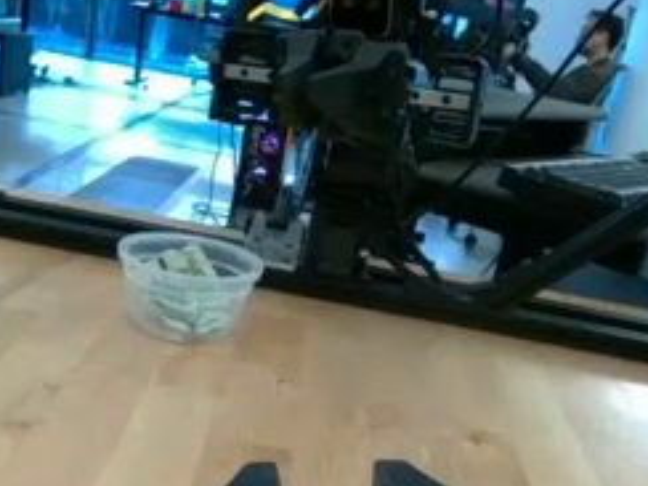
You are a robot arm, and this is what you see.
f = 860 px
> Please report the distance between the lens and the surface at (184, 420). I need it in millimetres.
496 mm
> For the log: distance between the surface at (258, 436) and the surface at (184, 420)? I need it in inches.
1.8 in
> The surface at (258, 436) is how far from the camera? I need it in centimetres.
49.6 cm
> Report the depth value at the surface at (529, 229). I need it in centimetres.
107.1 cm
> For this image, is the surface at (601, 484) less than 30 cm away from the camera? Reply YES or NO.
NO
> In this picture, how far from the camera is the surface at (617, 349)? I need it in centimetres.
77.1 cm
